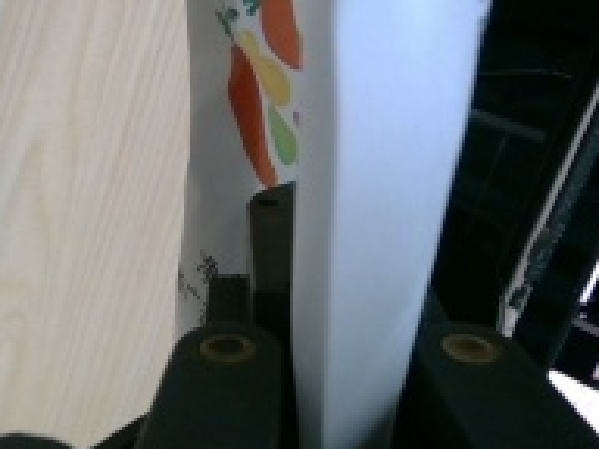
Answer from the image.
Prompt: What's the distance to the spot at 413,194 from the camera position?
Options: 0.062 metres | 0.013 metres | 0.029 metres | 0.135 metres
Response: 0.062 metres

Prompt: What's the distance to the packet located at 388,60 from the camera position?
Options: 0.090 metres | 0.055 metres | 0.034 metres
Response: 0.055 metres

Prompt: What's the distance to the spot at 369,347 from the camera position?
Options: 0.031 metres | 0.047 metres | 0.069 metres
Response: 0.069 metres

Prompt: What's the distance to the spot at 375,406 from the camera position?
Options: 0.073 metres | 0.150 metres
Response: 0.073 metres

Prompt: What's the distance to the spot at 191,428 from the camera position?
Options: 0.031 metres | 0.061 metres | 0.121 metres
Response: 0.061 metres

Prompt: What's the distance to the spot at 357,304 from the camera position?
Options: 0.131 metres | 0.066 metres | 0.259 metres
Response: 0.066 metres

